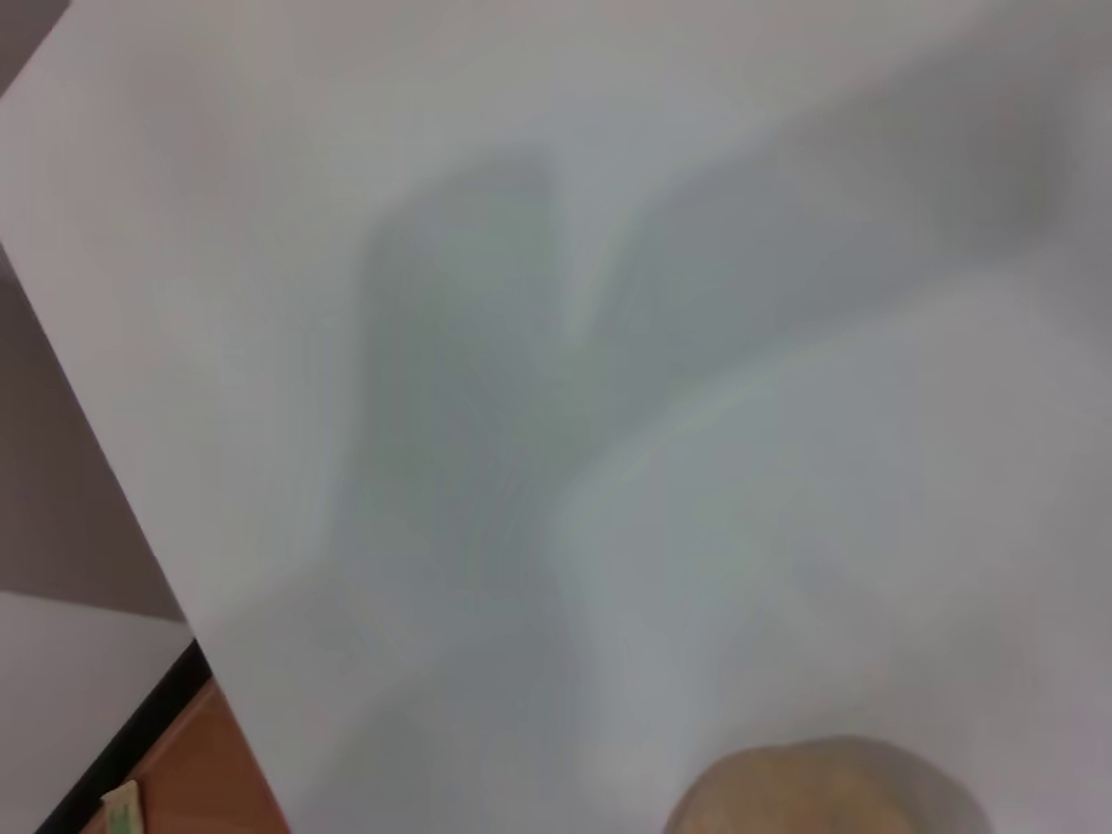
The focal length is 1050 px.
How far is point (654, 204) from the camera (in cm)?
30.8
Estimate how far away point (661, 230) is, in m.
0.30
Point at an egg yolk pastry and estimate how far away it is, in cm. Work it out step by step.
Position in the image: (826, 791)
Edges: (694, 784), (961, 784)
Size in the image = 961 - 694 = 267 px
Actual size ~ 5.8 cm
Depth = focal length * actual size / size in the image = 1050 * 5.8 / 267 = 22.8 cm
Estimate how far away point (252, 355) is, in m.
0.38
